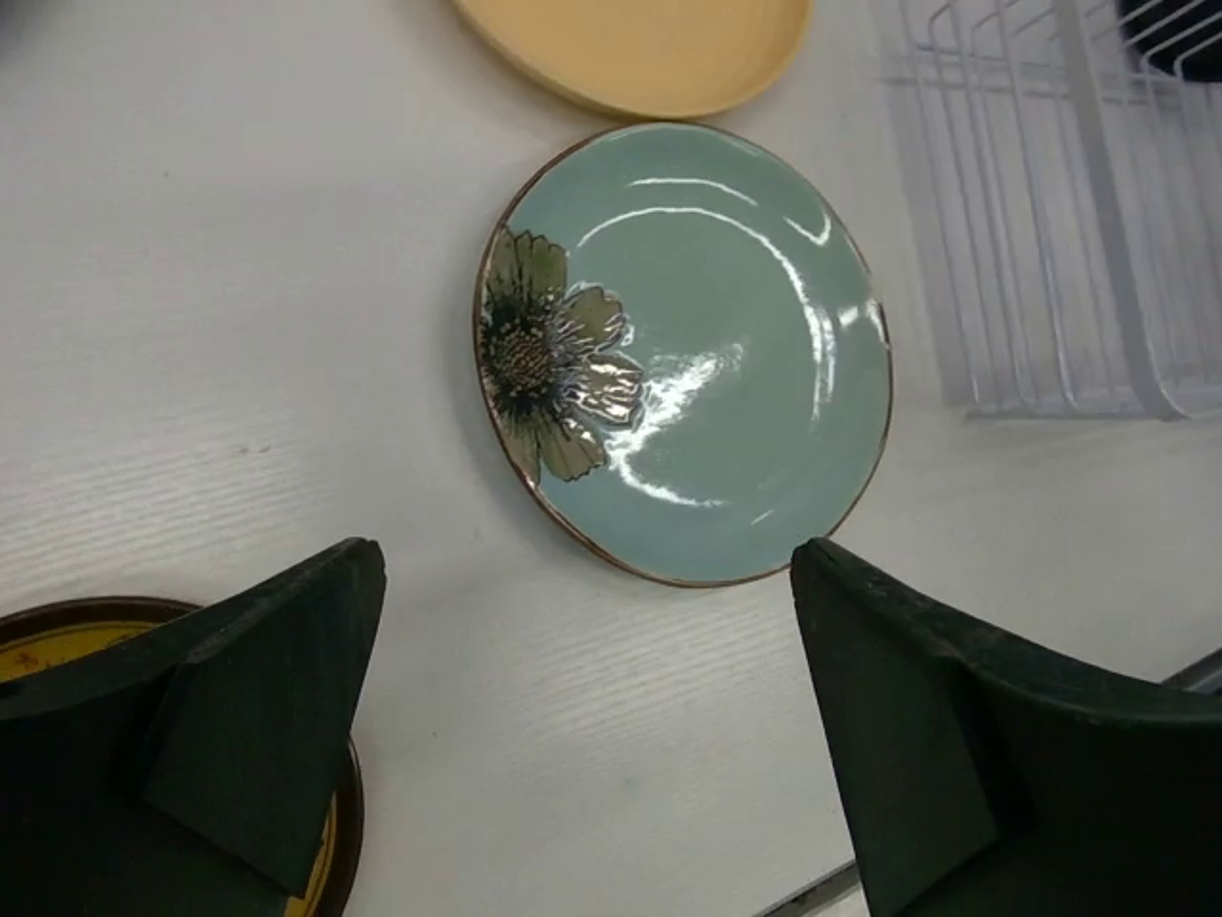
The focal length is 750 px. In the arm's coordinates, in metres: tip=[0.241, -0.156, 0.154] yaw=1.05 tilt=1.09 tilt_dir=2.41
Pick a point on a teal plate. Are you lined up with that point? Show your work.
Teal plate: pixel (684, 352)
Spot straight below the gripper: (458, 570)
Error right in the picture ≈ 0.097 m
Error up in the picture ≈ 0.096 m
Picture right, in the arm's axes = (cos(yaw), sin(yaw)) = (cos(1.05), sin(1.05)) = (0.498, 0.867)
Picture up, in the arm's axes = (-sin(yaw), cos(yaw)) = (-0.867, 0.498)
Move = error right × picture right + error up × picture up = 0.097 × (0.498, 0.867) + 0.096 × (-0.867, 0.498) = (-0.035, 0.132) m
Target = tip + move = (0.241, -0.156) + (-0.035, 0.132) = (0.206, -0.024) m
Distance to move = √((-0.035)² + 0.132²) = 0.137 m
Lined up (within 0.02 m)? 0.137 ≥ 0.02, so no
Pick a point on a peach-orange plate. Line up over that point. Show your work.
Peach-orange plate: pixel (646, 58)
Spot straight below the gripper: (458, 570)
Error right in the picture ≈ 0.077 m
Error up in the picture ≈ 0.231 m
Picture right, in the arm's axes = (cos(yaw), sin(yaw)) = (cos(1.05), sin(1.05)) = (0.498, 0.867)
Picture up, in the arm's axes = (-sin(yaw), cos(yaw)) = (-0.867, 0.498)
Move = error right × picture right + error up × picture up = 0.077 × (0.498, 0.867) + 0.231 × (-0.867, 0.498) = (-0.162, 0.182) m
Target = tip + move = (0.241, -0.156) + (-0.162, 0.182) = (0.079, 0.026) m
Distance to move = √((-0.162)² + 0.182²) = 0.244 m
Lined up to begin with (within 0.02 m)? 0.244 ≥ 0.02, so no
